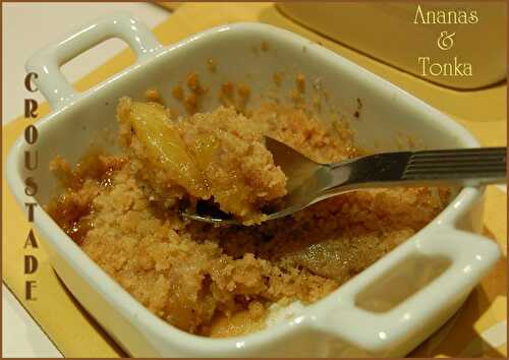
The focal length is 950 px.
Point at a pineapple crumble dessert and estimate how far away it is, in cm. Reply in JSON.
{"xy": [238, 185], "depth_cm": 24.4}
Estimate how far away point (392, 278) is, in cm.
21.2
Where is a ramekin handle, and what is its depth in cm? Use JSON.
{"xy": [418, 303], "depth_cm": 20.1}
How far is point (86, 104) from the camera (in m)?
0.266
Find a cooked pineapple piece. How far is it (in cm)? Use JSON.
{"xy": [163, 144], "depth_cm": 24.8}
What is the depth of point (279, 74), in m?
0.286
